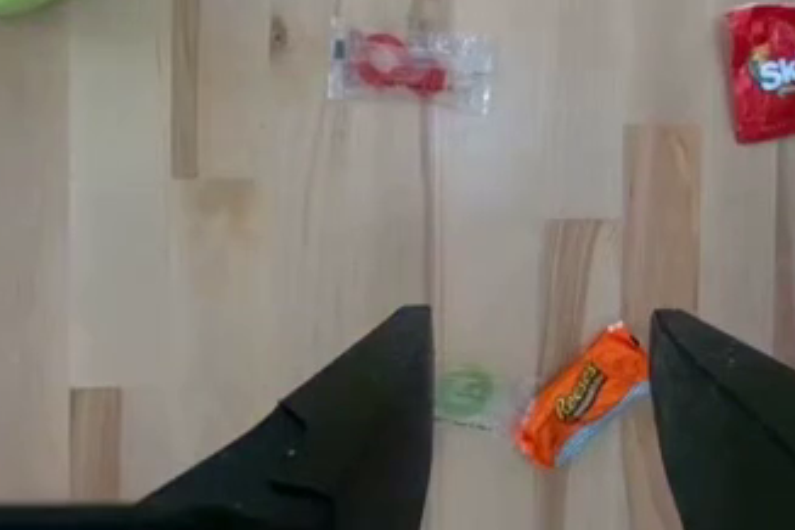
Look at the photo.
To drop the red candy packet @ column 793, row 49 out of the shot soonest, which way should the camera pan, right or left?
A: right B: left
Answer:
B
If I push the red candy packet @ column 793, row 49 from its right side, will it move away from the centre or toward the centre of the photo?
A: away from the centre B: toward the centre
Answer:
B
